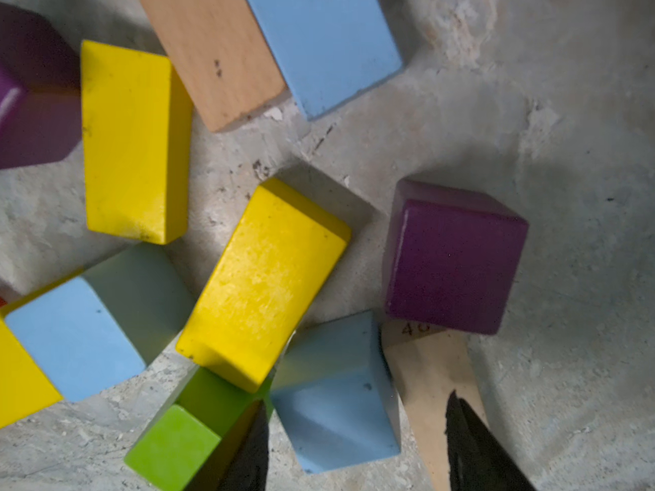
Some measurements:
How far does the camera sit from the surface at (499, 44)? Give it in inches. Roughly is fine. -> 3 in.
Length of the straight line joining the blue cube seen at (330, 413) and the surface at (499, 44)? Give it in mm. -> 106 mm.
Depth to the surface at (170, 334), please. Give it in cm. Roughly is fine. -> 11 cm.
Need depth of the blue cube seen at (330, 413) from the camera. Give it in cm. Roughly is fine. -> 10 cm.
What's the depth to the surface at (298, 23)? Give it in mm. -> 80 mm.
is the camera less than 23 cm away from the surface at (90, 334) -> Yes.
